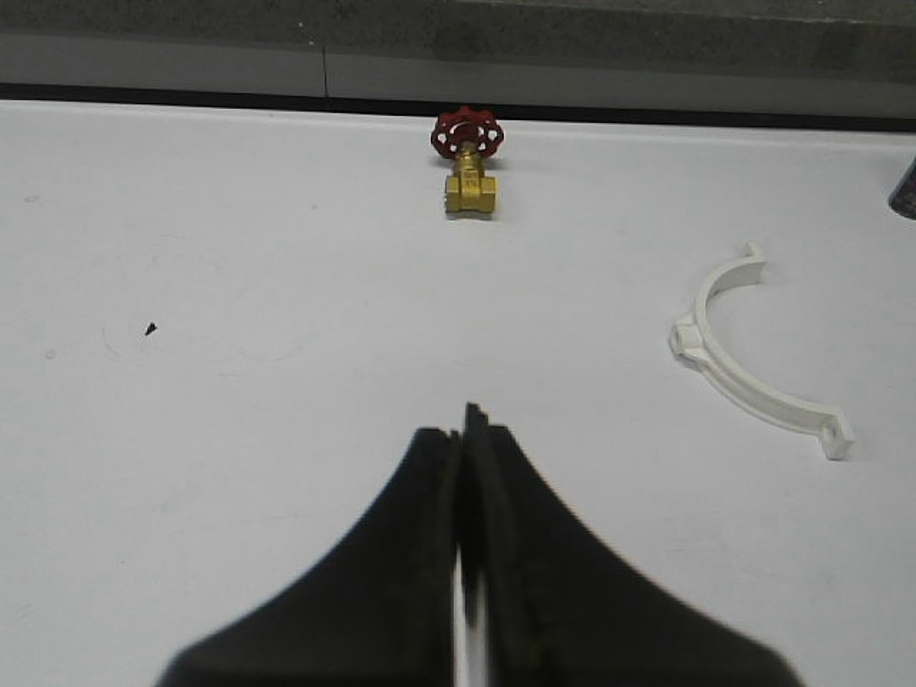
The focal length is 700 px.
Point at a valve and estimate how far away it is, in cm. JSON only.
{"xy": [465, 136], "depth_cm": 50.5}
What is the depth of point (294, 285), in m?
0.435
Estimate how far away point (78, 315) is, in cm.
40.7
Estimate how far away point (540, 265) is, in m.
0.462
